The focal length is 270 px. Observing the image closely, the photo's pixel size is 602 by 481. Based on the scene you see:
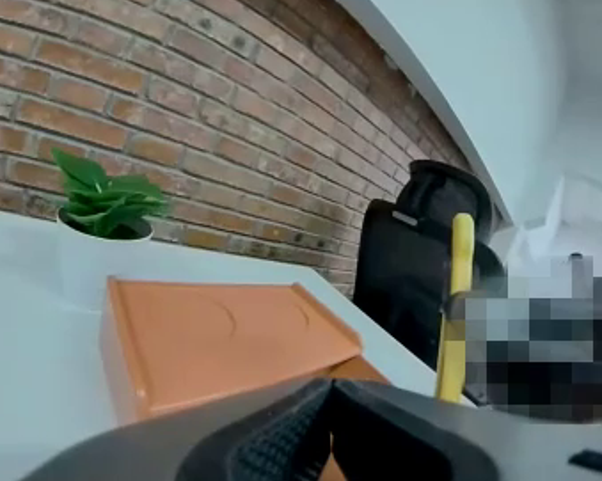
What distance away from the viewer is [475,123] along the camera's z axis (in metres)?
0.954

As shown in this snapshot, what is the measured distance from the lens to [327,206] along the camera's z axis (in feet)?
2.894

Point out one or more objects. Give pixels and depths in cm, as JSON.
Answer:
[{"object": "box", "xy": [226, 338], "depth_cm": 22.6}]

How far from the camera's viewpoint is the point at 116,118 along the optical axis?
47.1cm

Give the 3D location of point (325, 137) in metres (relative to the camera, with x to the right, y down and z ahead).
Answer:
(0.071, -0.309, 0.767)

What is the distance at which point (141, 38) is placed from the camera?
427 mm

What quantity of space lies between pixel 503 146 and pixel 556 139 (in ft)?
4.664

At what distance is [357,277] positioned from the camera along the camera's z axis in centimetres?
89.6

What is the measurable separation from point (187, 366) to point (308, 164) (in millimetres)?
682

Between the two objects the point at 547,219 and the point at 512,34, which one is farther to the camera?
the point at 547,219

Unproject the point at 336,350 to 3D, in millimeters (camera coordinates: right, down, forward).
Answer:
(37, 120, 276)

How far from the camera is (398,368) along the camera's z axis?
0.415 metres

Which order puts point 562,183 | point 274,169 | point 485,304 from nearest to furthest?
1. point 485,304
2. point 274,169
3. point 562,183

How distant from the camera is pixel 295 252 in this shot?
0.887 metres

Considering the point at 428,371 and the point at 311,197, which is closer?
the point at 428,371

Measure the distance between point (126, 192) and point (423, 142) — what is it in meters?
1.107

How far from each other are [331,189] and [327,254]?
0.820 feet

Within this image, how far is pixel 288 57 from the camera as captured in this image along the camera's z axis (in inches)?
23.81
